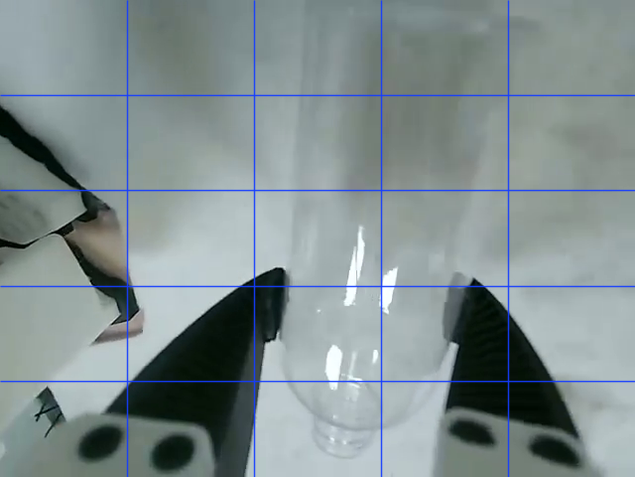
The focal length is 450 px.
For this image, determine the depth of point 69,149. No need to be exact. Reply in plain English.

Its depth is about 176 millimetres.

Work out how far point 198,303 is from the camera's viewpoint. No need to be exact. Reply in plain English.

Point 198,303 sits about 198 millimetres away.

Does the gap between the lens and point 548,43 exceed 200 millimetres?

No.

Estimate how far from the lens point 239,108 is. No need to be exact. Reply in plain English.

Approximately 141 millimetres.

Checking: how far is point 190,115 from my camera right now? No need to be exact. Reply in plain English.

Maybe 149 millimetres.

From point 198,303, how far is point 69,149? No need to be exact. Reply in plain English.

Approximately 80 millimetres.

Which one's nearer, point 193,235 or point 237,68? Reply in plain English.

I'd say point 237,68.

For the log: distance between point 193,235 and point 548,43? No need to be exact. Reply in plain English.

About 135 millimetres, straight-line.

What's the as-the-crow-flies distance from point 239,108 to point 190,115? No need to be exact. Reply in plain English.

Around 19 millimetres.

